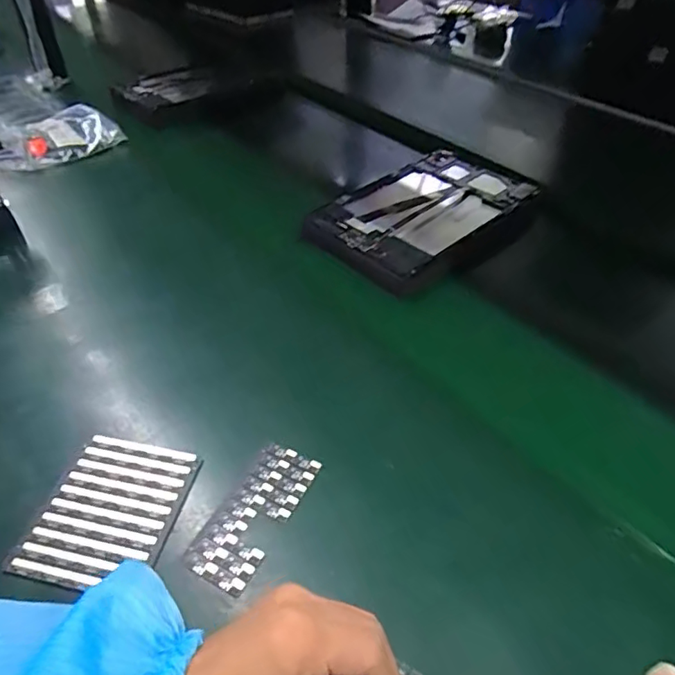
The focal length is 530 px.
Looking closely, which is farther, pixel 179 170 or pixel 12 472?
pixel 179 170

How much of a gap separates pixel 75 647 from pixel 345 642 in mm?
117

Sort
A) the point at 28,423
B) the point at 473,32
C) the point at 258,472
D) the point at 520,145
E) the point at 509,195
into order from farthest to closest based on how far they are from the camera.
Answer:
the point at 520,145 > the point at 473,32 > the point at 509,195 > the point at 28,423 > the point at 258,472

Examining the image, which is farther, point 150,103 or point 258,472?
point 150,103

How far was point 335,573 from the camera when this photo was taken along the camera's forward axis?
0.32 meters

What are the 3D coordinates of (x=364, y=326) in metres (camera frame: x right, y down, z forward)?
(0.024, -0.010, 0.469)

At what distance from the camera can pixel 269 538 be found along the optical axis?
0.33 metres

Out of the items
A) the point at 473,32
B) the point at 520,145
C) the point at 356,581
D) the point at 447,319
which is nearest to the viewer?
the point at 356,581

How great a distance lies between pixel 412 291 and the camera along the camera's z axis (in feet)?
1.63

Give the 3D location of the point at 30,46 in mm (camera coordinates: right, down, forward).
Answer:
(-578, -549, 990)

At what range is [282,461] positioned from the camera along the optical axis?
1.208 feet

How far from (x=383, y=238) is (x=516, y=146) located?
0.95 m

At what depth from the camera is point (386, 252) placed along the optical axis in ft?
1.68

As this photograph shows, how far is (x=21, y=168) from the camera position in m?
0.69

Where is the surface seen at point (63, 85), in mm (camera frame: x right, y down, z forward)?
(-472, -434, 906)

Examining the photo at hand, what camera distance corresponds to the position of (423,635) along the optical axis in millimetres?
302

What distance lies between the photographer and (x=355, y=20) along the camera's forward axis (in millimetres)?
1251

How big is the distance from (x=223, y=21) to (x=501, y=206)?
135.2cm

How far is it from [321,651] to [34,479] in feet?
0.81

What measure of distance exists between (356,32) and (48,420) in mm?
1148

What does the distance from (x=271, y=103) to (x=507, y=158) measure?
0.64 metres

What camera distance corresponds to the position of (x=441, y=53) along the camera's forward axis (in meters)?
1.19
